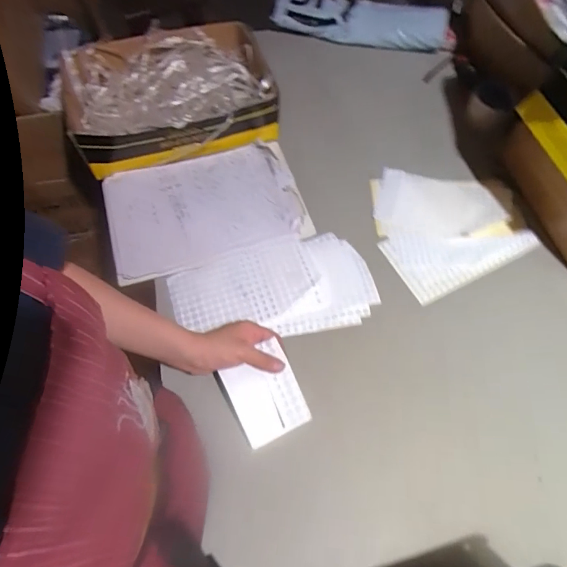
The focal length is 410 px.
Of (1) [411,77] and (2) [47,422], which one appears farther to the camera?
(1) [411,77]

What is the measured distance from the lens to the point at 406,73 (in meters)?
0.92

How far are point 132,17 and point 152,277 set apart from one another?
152.5 cm

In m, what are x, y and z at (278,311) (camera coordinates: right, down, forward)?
(-0.008, 0.043, 0.621)

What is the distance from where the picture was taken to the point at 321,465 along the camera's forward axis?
0.61 m

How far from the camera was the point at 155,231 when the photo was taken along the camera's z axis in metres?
0.70

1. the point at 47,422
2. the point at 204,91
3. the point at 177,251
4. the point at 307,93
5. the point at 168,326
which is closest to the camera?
the point at 47,422

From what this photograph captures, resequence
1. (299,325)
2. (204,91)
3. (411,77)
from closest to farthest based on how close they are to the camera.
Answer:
1. (299,325)
2. (204,91)
3. (411,77)

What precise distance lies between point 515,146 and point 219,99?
0.55 m

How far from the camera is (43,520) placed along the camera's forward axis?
232 millimetres

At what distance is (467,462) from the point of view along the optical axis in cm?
57.6

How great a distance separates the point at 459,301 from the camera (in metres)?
0.64

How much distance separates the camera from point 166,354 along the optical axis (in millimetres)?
520

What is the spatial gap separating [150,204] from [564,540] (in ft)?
2.53

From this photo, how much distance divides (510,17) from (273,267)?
0.87m

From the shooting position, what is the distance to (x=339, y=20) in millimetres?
956

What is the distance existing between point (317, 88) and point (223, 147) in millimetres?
385

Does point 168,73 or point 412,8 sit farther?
point 412,8

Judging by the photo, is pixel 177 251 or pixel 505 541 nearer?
pixel 505 541

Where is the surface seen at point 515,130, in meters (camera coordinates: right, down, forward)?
(0.409, -0.269, 0.718)

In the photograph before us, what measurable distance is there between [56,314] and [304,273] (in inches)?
16.94

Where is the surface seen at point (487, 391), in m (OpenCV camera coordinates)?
(0.301, 0.159, 0.603)

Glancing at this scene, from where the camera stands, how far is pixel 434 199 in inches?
28.80
